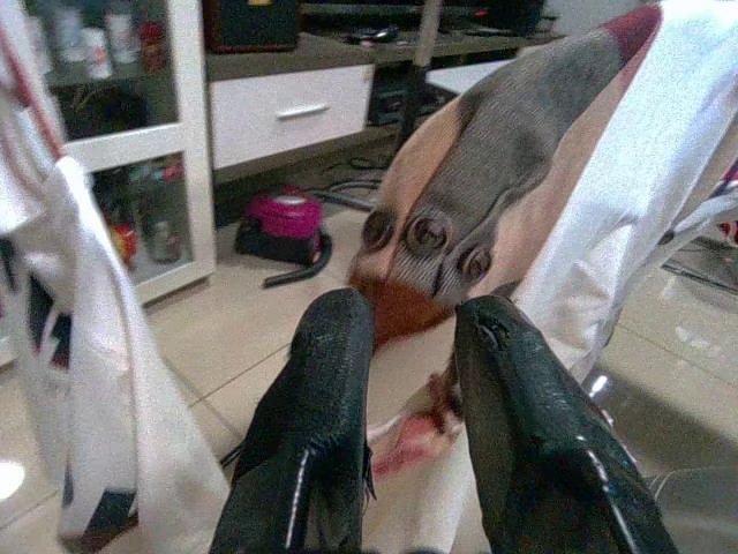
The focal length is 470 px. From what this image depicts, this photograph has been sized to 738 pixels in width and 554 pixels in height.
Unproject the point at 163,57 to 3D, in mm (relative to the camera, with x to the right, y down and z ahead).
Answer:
(-409, -434, 906)

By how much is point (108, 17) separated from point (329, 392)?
1073mm

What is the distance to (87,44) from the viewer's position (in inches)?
32.49

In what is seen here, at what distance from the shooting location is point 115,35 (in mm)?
888

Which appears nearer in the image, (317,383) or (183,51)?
(317,383)

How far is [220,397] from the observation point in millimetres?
1002

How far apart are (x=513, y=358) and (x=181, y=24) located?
1015 mm

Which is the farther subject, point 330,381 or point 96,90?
point 96,90

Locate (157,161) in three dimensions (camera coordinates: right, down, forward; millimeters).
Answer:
(-459, -252, 993)

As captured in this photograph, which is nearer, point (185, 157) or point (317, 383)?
point (317, 383)

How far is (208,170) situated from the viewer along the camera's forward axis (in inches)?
41.50

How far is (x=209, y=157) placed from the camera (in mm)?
1048

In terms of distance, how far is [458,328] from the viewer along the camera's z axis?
0.295ft

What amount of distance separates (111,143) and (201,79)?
0.719 feet

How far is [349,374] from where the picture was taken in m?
0.069

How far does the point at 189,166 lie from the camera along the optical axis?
39.91 inches

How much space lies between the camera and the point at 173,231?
1.132 meters

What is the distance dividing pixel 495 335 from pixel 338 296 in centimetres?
3.0

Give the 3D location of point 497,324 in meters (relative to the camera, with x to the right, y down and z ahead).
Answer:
(0.021, 0.008, 0.078)

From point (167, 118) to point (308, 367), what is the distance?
41.09 inches
